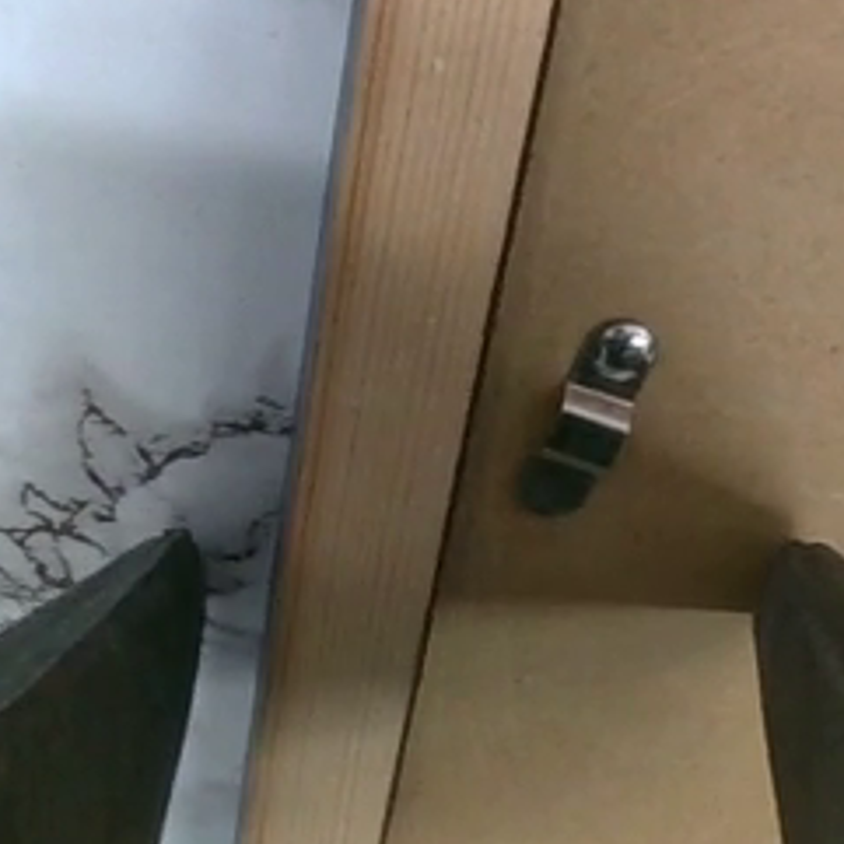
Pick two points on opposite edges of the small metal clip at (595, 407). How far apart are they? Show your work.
Actual size ≈ 2.2 cm
Opposite edges: (547, 511), (635, 324)
Size in pixels = sqrt((635 - 547)^2 + (511 - 324)^2) = 207 px
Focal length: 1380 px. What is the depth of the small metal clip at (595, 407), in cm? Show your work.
Depth = focal length * actual size / size in pixels = 1380 * 2.2 / 207 = 14.7 cm
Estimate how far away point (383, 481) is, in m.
0.129
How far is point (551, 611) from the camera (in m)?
0.154
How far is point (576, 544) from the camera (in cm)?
14.9
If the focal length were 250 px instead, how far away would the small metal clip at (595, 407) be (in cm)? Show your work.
Depth = focal length * actual size / size in pixels = 250 * 2.2 / 207 = 2.7 cm
